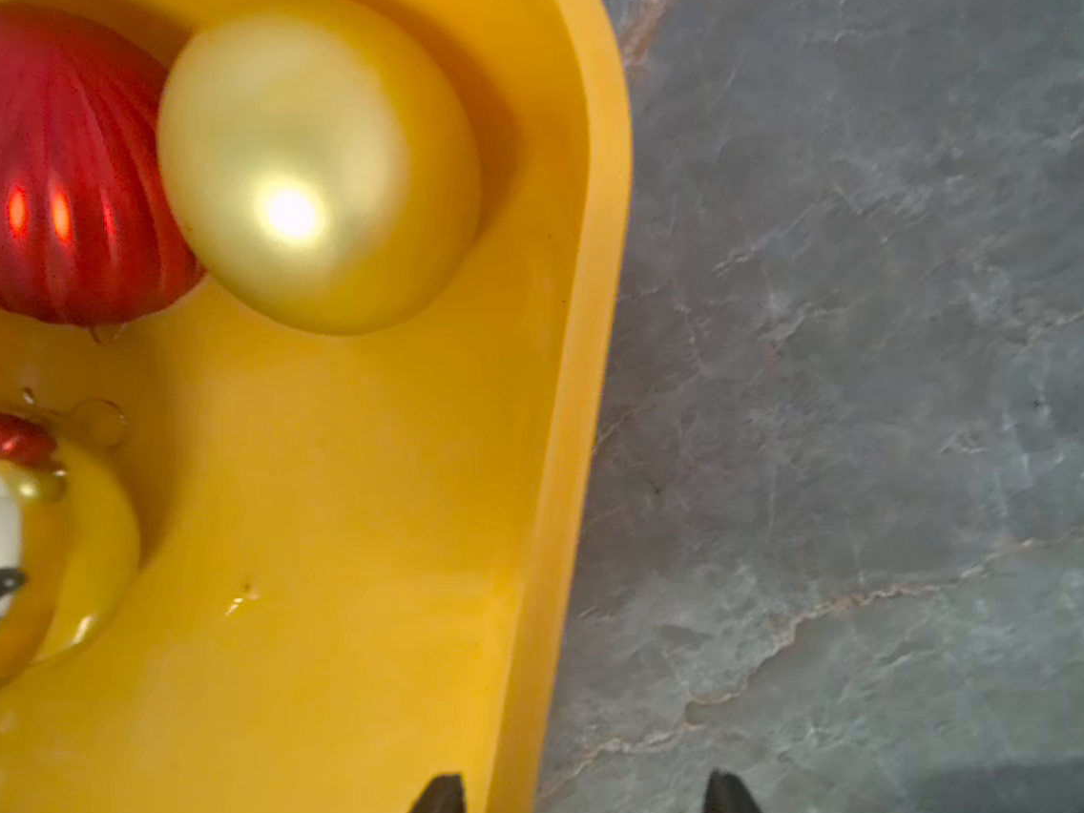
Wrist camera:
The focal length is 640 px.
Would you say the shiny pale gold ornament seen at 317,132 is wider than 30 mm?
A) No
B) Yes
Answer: B
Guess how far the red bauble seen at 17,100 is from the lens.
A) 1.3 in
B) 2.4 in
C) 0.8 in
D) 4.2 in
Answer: D
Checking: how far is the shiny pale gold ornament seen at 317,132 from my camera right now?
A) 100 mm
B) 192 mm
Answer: A
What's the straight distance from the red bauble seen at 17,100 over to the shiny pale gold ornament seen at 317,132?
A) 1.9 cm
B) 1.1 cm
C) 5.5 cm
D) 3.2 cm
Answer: C
